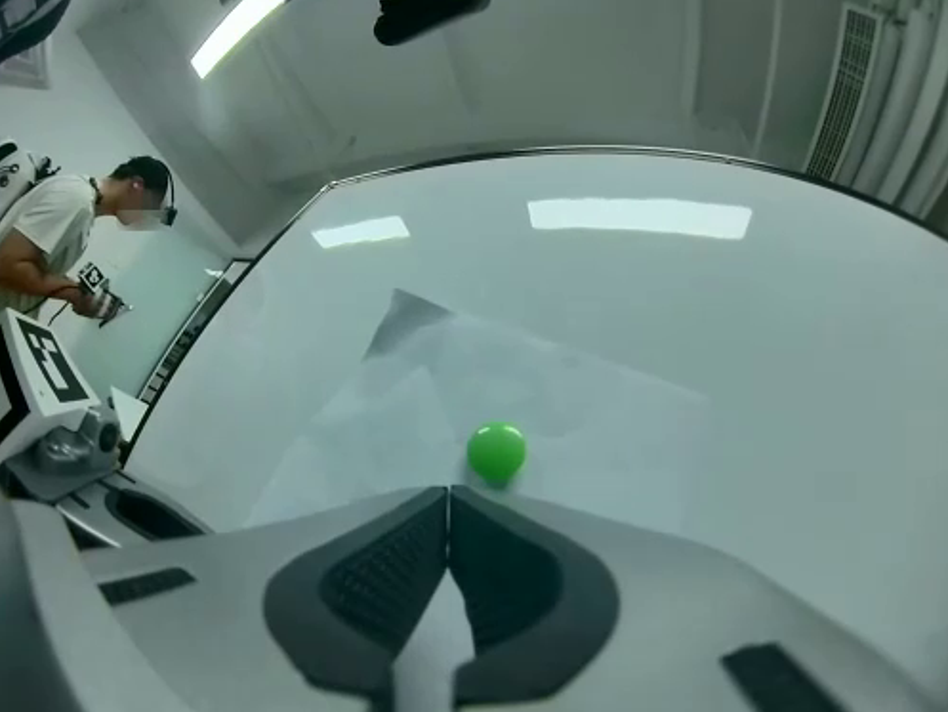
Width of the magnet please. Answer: roughly 3.0 cm
